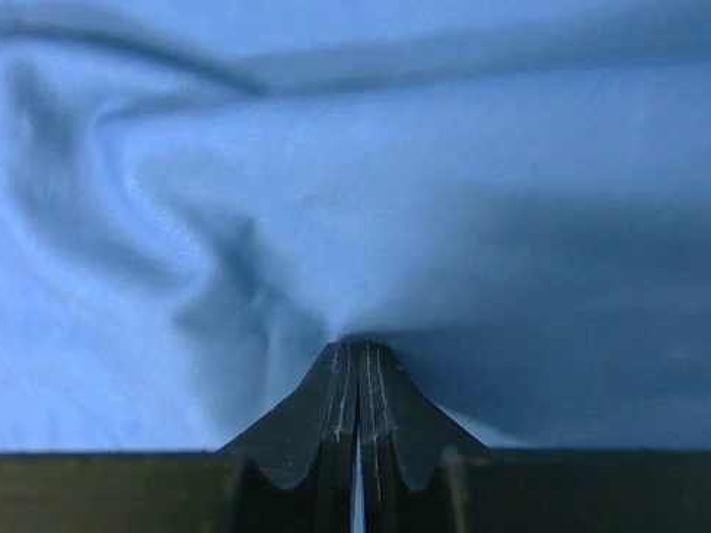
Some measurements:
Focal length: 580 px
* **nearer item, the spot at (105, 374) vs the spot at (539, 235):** The spot at (539, 235)
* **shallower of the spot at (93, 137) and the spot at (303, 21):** The spot at (303, 21)
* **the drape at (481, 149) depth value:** 0.117 m
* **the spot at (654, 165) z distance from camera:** 0.106 m
